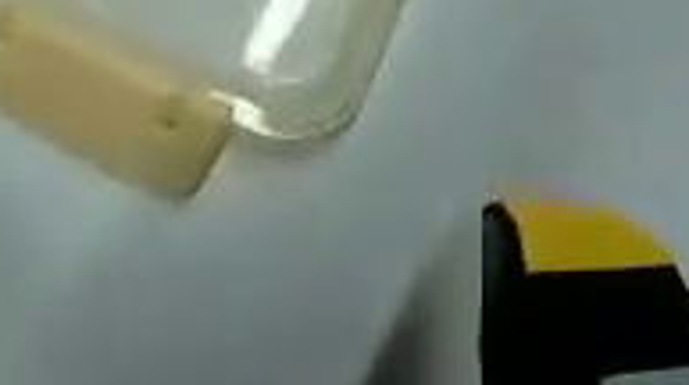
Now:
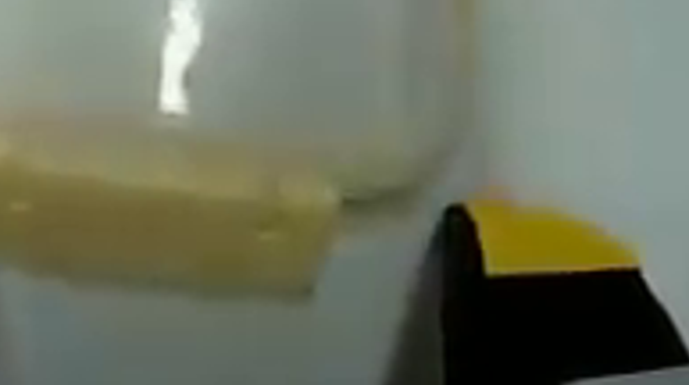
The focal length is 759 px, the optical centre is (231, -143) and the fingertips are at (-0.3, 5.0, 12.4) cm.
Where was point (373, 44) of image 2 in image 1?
[309, 21]
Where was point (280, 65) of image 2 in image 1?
[229, 14]
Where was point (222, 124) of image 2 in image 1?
[166, 39]
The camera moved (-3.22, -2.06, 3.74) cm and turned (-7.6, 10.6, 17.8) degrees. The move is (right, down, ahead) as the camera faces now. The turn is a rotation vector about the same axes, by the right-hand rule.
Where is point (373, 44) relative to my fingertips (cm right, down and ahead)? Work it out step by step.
Match in image 1: (309, 21)
Lens distortion: small
Corrected for the turn = (309, 21) rotated by (7.6, -10.6, -17.8) degrees = (200, -91)
Shift in x = 200 − 373 = -173 px
Pixels from centre = 200 − 231 = -31 px
Depth = (focal length × move right − pixels from centre × move ahead) ÷ shift = (759 × (-3.22) − (-31) × 3.74) ÷ (-173) = (-2443.98 − (-115.94)) ÷ (-173) = -2328.04 ÷ (-173) = 13.5 cm
Right of the camera = (x − centre x) × depth ÷ focal length = (373 − 231) × 13.5 ÷ 759 = 2.5 cm
Down from the camera = (y − centre y) × depth ÷ focal length = (44 − (-143)) × 13.5 ÷ 759 = 3.3 cm
Offset = (right, down, depth) − fingertips = (2.5, 3.3, 13.5) − (-0.3, 5.0, 12.4) = (2.8, -1.7, 1.1) cm
If I closed now, would that point be between the fingertips? maybe
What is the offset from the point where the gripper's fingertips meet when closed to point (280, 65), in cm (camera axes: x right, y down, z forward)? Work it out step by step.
Match in image 1: (229, 14)
Lens distortion: small
Corrected for the turn = (229, 14) rotated by (7.6, -10.6, -17.8) degrees = (123, -71)
Shift in x = 123 − 280 = -157 px
Pixels from centre = 123 − 231 = -108 px
Depth = (focal length × move right − pixels from centre × move ahead) ÷ shift = (759 × (-3.22) − (-108) × 3.74) ÷ (-157) = (-2443.98 − (-403.92)) ÷ (-157) = -2040.06 ÷ (-157) = 13.0 cm
Right of the camera ≈ 0.9 cm
Down from the camera ≈ 3.7 cm
Offset = (right, down, depth) − fingertips = (0.9, 3.7, 13.0) − (-0.3, 5.0, 12.4) = (1.2, -1.3, 0.6) cm
If I closed now, would that point be between the fingertips? maybe
